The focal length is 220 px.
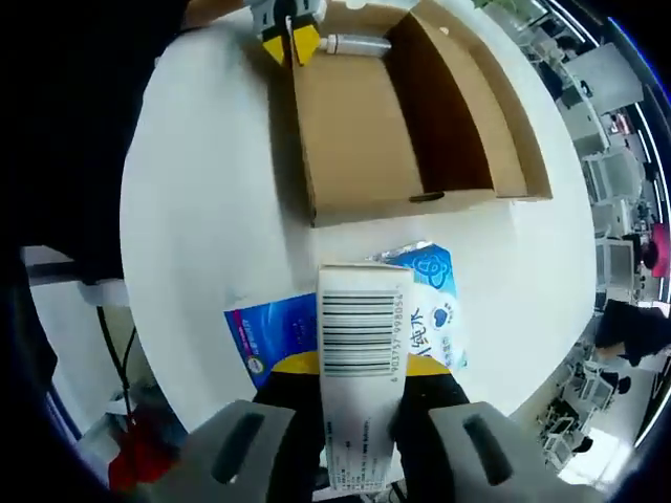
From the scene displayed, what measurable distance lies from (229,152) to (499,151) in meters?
0.290

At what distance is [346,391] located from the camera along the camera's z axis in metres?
0.061

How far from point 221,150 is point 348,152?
0.460 feet

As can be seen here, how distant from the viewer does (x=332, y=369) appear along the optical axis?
6.1 cm

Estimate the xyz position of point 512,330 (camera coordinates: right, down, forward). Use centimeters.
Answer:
(26.2, 12.2, 27.5)

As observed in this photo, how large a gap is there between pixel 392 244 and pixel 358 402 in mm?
181

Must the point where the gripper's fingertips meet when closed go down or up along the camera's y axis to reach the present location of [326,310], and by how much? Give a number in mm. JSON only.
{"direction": "up", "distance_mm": 40}

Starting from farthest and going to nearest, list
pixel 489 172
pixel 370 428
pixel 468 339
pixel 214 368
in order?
pixel 468 339 > pixel 214 368 > pixel 489 172 > pixel 370 428

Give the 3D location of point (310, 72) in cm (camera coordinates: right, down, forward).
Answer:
(-5.3, -23.5, 20.7)

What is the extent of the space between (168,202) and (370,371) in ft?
0.833

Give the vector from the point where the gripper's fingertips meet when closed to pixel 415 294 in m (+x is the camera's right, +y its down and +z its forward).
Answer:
(0.037, -0.026, 0.032)

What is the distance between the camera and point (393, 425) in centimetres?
6.5

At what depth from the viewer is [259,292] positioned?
198 millimetres

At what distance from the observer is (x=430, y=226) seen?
23.8 cm

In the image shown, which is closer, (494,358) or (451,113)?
(451,113)

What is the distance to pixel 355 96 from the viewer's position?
219 millimetres

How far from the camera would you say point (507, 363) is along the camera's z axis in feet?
0.906

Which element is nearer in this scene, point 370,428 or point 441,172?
point 370,428

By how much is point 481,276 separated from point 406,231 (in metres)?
0.129

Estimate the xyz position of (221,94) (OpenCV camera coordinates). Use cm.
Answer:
(-16.3, -20.2, 18.4)

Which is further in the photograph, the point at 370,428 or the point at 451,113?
the point at 451,113

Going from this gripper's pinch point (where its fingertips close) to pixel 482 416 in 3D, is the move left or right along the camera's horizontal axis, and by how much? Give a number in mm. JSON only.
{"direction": "right", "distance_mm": 30}

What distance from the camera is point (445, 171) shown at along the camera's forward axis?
8.13 inches

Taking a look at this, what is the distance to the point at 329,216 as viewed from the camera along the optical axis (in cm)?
15.2

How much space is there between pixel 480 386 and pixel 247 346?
33.7cm

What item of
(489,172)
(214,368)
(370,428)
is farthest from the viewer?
(214,368)

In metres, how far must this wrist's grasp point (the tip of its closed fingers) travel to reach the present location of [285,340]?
0.062
